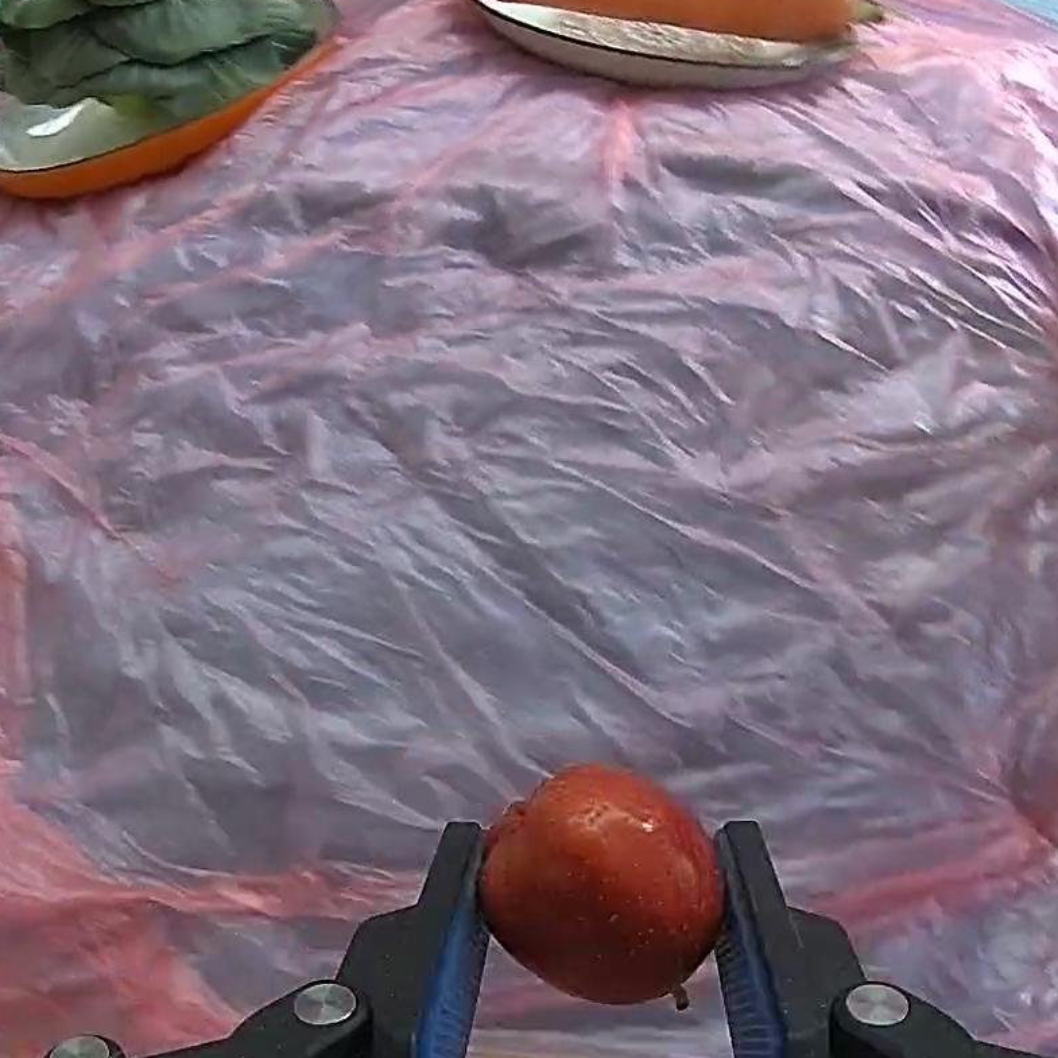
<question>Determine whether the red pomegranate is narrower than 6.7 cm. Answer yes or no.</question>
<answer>yes</answer>
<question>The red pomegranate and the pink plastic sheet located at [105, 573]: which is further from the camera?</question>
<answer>the pink plastic sheet</answer>
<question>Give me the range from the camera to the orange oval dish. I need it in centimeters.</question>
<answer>~23.8 cm</answer>
